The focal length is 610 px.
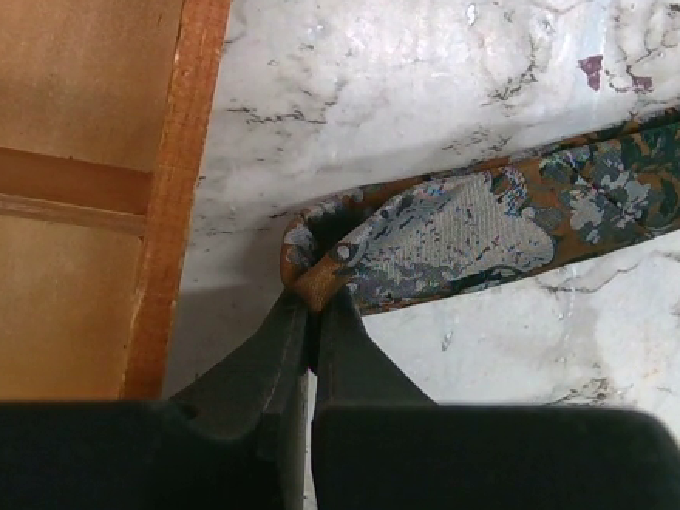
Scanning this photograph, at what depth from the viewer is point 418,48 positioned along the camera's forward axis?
5.78 inches

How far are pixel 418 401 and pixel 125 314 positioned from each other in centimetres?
8.9

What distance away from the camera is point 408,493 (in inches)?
1.22

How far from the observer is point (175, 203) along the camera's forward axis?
94 millimetres

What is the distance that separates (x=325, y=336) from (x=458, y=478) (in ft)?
0.26

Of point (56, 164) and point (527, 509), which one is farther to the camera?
point (56, 164)

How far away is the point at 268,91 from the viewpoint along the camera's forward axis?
0.461 ft

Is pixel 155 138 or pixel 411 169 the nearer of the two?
pixel 155 138

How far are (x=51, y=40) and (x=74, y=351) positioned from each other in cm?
7.0

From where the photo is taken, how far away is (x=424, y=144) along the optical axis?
0.503 feet

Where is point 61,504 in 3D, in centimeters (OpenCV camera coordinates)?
(-1.4, 1.2, 3.1)

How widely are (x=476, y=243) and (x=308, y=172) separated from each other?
0.05 m

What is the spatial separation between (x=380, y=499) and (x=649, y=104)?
171 millimetres

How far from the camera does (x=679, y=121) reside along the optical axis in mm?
170

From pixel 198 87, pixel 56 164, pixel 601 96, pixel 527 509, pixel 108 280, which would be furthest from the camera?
pixel 601 96

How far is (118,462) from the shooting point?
0.106 feet

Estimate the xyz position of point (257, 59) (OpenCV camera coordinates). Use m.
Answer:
(-0.019, -0.045, 0.138)

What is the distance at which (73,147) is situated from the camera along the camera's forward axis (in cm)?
13.0

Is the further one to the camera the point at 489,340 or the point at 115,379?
the point at 489,340

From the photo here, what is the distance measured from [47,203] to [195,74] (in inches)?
1.15

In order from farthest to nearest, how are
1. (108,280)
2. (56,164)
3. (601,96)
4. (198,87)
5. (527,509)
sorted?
(601,96) > (108,280) > (56,164) > (198,87) > (527,509)

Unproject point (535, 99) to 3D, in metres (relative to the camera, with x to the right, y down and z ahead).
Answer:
(0.052, -0.041, 0.158)

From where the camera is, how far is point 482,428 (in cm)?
3.3
